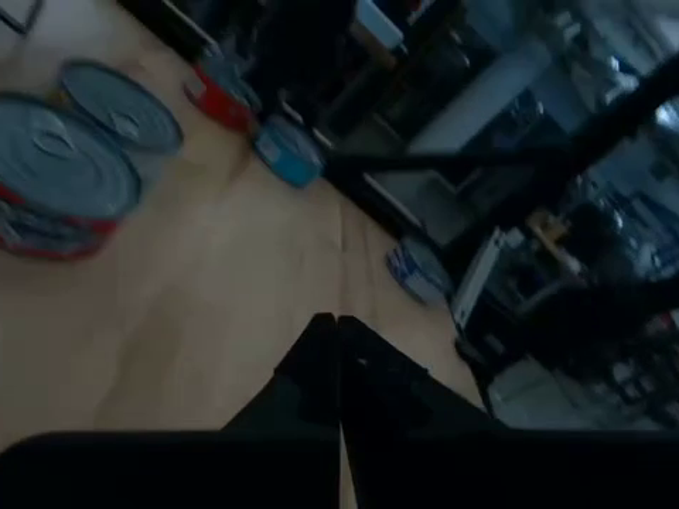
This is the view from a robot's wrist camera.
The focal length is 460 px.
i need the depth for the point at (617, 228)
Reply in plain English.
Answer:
The camera sees the point at (617, 228) at a depth of 406 cm.
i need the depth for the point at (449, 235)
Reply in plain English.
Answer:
The camera sees the point at (449, 235) at a depth of 69 cm.
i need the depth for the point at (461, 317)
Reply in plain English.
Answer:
The camera sees the point at (461, 317) at a depth of 61 cm.
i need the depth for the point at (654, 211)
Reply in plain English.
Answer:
The camera sees the point at (654, 211) at a depth of 394 cm.
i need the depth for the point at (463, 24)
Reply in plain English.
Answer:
The camera sees the point at (463, 24) at a depth of 363 cm.
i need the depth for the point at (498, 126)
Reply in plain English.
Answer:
The camera sees the point at (498, 126) at a depth of 384 cm.
